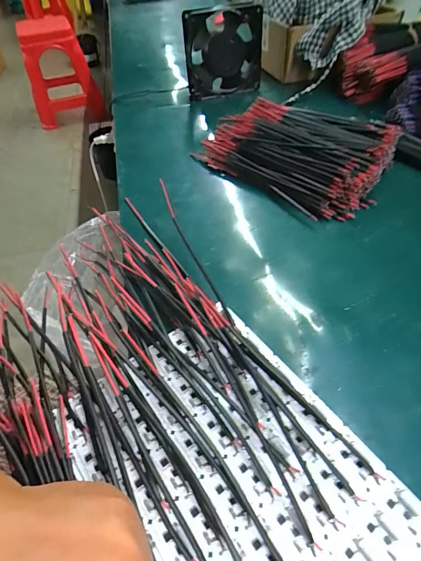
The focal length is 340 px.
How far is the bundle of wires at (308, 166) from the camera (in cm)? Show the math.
Opposite edges: (202, 141), (381, 177)
Real size ≈ 23.4 cm
Size in the image = √((381 − 202)² + (177 − 141)²) = 183 px
Depth = focal length × real size / size in the image = 340 × 23.4 / 183 = 43.5 cm
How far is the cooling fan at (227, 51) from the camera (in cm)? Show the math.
Opposite edges: (221, 6), (221, 95)
Real size ≈ 14.4 cm
Size in the image = 95 − 6 = 89 px
Depth = focal length × real size / size in the image = 340 × 14.4 / 89 = 55.0 cm
